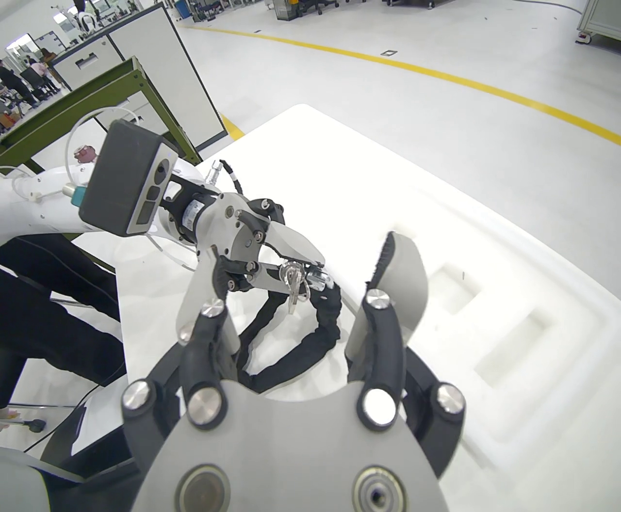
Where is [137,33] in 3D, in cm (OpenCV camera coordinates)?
(-91.7, -121.5, 119.1)

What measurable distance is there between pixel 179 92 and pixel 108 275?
1.385 m

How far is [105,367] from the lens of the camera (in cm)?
63.3

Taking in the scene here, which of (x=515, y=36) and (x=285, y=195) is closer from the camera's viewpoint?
(x=285, y=195)

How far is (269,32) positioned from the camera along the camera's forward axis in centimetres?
323.8

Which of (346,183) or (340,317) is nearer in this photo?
(340,317)

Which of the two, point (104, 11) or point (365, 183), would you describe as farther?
point (104, 11)

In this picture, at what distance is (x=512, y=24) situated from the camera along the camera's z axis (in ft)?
6.210

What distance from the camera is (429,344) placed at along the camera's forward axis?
23.8 centimetres

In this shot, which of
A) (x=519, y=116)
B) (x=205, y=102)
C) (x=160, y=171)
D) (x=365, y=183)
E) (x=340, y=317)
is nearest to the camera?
(x=160, y=171)

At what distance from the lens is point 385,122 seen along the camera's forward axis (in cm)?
149.9

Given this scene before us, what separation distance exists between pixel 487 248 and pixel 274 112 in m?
2.028

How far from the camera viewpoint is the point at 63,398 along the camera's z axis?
39.43 inches

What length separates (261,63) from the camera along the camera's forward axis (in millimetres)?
2602

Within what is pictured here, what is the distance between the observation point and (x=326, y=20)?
117.81 inches

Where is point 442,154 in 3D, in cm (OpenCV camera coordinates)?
(77.3, -52.3, 123.8)

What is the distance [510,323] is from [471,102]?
1.795 meters

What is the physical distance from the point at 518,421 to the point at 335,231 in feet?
0.930

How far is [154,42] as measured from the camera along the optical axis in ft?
4.118

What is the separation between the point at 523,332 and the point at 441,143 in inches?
54.82

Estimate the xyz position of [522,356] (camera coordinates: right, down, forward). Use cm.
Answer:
(21.3, 10.3, 20.8)

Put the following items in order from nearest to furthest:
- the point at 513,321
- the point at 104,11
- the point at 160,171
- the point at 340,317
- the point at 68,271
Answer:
the point at 160,171 → the point at 513,321 → the point at 340,317 → the point at 68,271 → the point at 104,11

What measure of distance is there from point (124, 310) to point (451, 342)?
0.512 metres
